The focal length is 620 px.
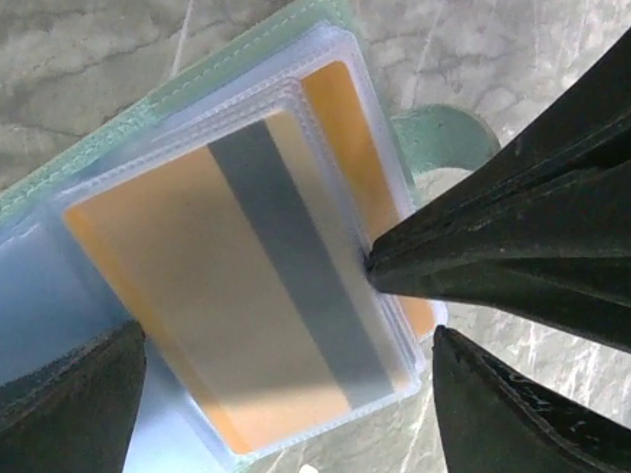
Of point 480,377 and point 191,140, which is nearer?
point 480,377

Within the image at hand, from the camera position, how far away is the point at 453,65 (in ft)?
0.649

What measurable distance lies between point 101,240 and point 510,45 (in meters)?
0.152

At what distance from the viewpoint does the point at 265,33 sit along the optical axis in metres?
0.157

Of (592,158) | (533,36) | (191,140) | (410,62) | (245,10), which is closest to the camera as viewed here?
(592,158)

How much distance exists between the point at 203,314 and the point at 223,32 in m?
0.067

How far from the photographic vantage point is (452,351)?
127mm

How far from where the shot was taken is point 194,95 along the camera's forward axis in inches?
5.61

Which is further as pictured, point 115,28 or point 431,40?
point 431,40

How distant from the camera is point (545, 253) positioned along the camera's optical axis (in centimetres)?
10.8

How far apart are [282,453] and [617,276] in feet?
0.385

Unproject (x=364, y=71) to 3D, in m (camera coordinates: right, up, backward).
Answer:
(0.012, 0.040, -0.151)

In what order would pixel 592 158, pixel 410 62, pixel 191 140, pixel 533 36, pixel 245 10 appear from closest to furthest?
pixel 592 158, pixel 191 140, pixel 245 10, pixel 410 62, pixel 533 36

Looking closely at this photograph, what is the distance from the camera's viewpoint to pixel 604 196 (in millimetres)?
98

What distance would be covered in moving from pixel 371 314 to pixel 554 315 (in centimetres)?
4.5

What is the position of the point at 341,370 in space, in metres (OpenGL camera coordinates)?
(0.007, -0.035, -0.162)

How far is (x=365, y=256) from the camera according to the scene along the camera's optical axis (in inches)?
6.10

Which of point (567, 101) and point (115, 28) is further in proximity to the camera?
point (115, 28)

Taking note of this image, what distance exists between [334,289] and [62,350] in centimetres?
6.4

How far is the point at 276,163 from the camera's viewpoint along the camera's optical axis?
0.137 metres

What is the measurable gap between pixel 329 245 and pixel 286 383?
0.127 feet

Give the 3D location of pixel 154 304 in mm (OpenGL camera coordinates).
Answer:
(-37, -15, -140)

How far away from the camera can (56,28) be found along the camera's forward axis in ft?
0.425
